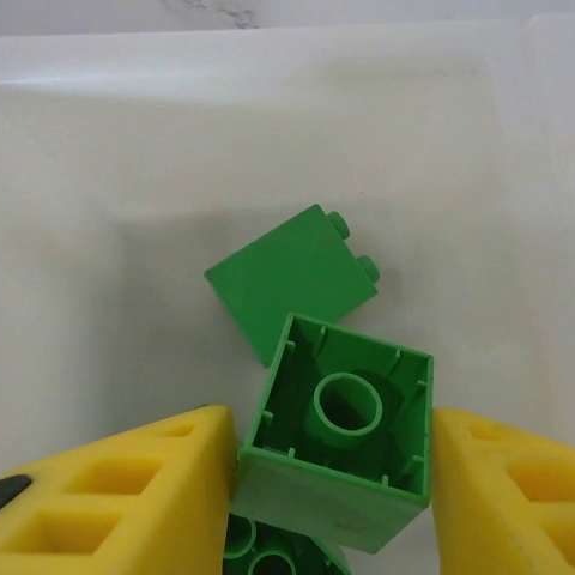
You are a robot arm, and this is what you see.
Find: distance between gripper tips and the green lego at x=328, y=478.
16 millimeters.
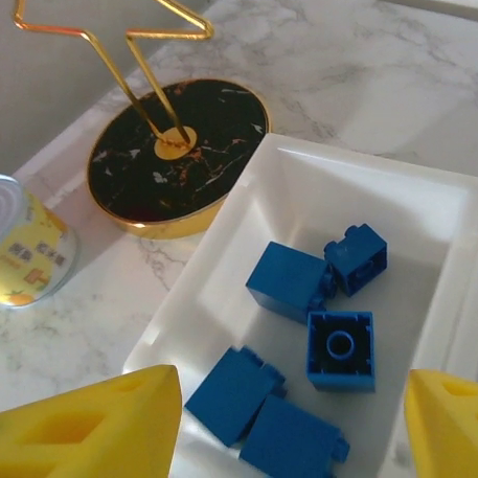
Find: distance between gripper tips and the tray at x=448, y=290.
97 millimeters.
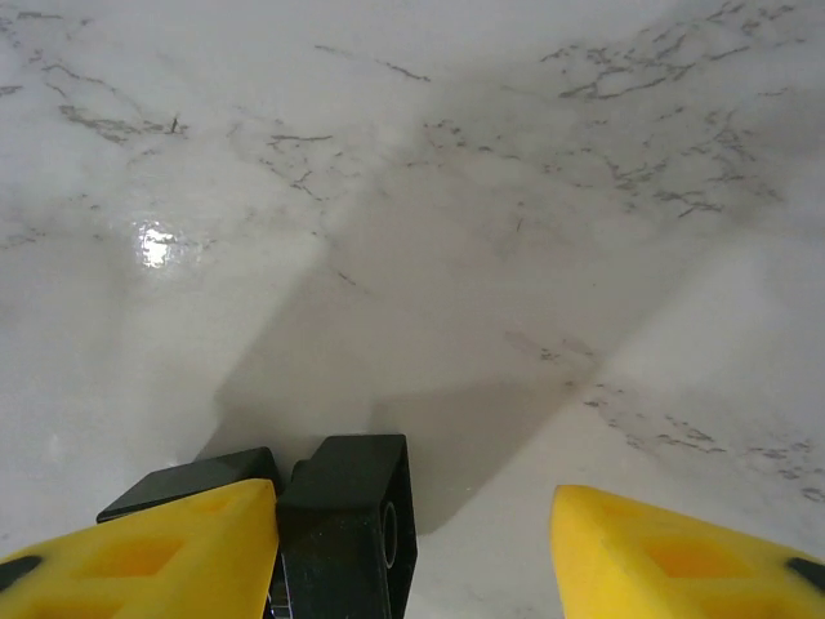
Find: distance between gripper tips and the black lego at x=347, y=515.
13 millimeters.
